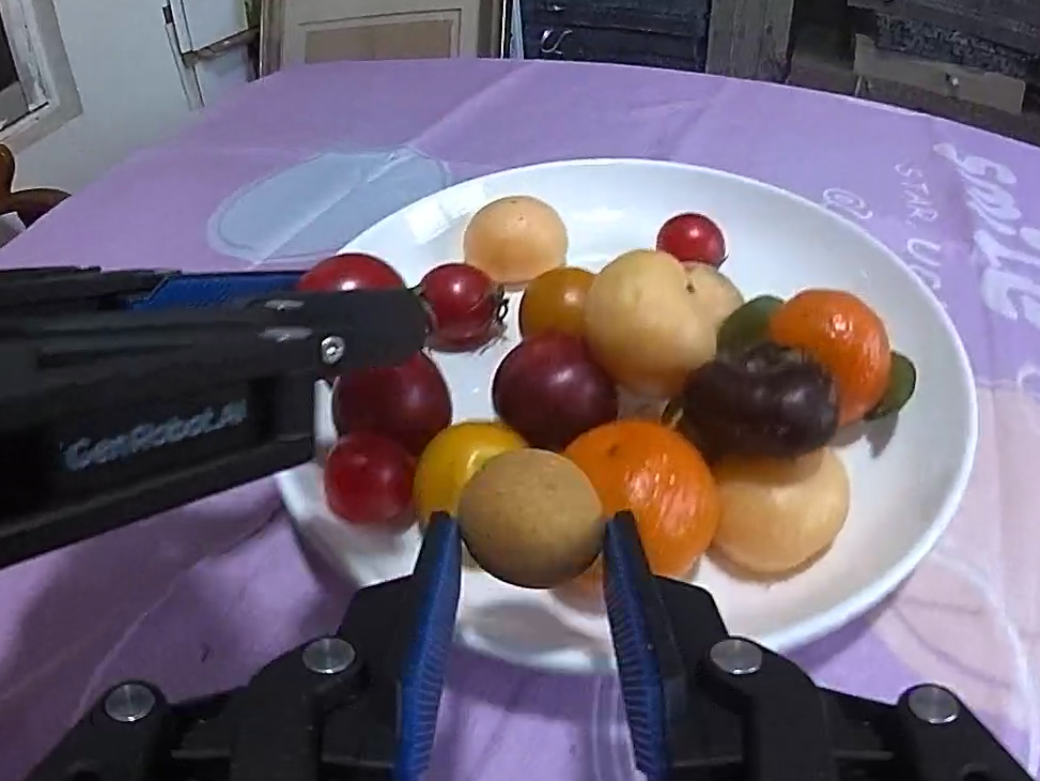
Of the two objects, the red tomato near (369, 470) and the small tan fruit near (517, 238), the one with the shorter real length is the red tomato.
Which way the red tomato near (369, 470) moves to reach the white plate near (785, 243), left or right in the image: right.
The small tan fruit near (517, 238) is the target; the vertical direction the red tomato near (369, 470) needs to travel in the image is up.
